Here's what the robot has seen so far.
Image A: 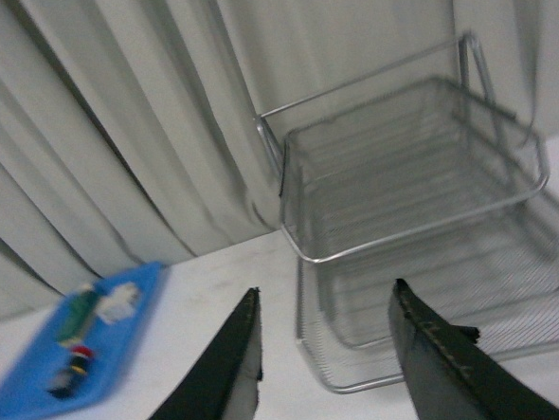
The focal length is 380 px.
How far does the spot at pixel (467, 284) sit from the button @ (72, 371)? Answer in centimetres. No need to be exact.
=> Around 59 cm, point to point.
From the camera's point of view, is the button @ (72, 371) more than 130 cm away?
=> No.
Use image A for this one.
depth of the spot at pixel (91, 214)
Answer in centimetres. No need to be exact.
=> Around 76 cm.
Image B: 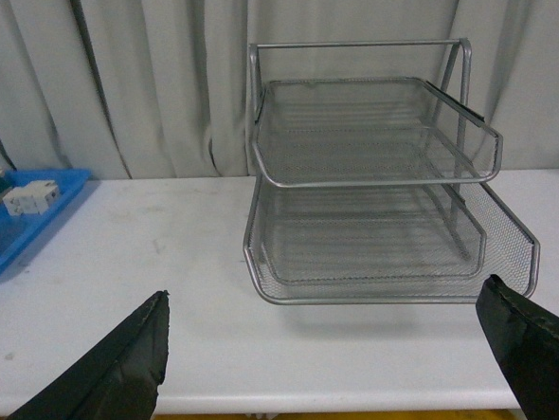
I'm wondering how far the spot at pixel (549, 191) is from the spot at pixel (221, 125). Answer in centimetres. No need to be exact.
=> Best guess: 61 cm.
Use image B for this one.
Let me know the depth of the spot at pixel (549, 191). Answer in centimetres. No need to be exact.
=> The camera is 68 cm from the spot at pixel (549, 191).
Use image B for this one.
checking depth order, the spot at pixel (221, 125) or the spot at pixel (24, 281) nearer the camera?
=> The spot at pixel (24, 281) sits closer.
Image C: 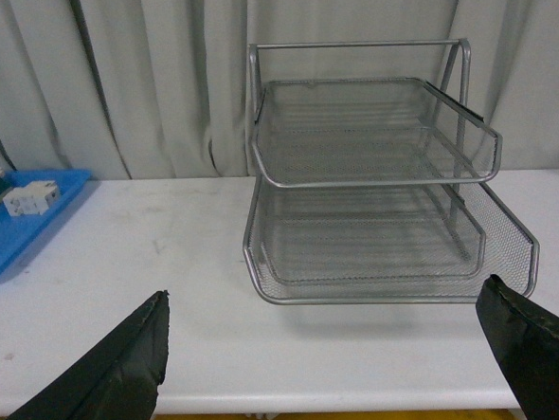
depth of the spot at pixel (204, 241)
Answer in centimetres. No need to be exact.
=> That's 59 cm.
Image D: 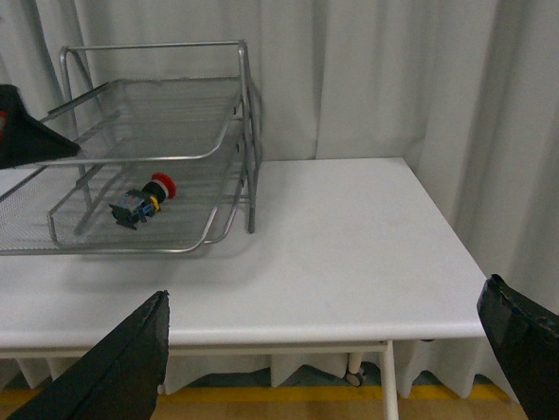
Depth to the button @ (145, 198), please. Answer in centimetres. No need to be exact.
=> Roughly 44 cm from the viewpoint.
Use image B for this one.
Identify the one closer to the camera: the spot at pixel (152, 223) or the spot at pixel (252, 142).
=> The spot at pixel (252, 142).
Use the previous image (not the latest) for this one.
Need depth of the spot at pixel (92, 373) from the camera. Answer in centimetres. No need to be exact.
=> About 7 cm from the camera.
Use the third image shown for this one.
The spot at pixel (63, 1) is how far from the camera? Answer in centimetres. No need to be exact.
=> Roughly 59 cm from the viewpoint.
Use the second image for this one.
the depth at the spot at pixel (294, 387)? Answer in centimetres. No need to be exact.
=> About 37 cm from the camera.
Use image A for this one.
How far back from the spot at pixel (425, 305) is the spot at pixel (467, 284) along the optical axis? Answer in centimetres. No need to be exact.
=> About 37 cm further away.
